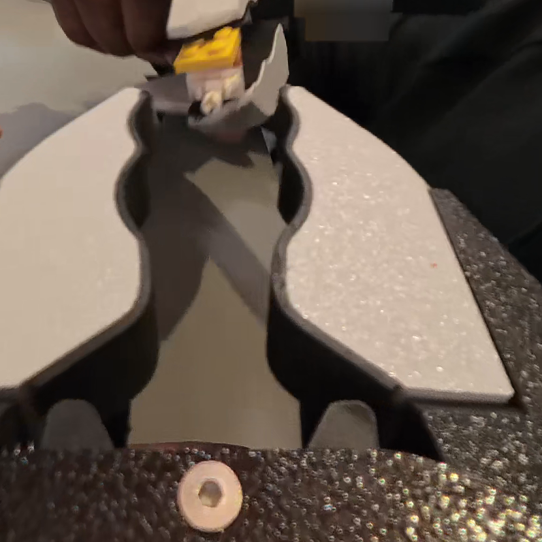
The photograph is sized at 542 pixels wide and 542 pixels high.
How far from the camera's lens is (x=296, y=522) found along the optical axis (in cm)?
5.5

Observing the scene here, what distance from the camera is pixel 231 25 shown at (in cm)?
14.0

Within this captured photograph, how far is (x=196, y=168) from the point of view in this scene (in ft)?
1.21

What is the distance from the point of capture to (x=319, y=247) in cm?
8.4

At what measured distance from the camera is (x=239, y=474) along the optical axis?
57 mm

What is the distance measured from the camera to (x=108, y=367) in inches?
2.86

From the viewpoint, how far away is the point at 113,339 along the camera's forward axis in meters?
0.07

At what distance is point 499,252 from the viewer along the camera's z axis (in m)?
0.09

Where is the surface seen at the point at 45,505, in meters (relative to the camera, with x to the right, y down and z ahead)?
(-0.021, 0.020, 0.053)

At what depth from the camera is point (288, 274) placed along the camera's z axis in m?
0.08
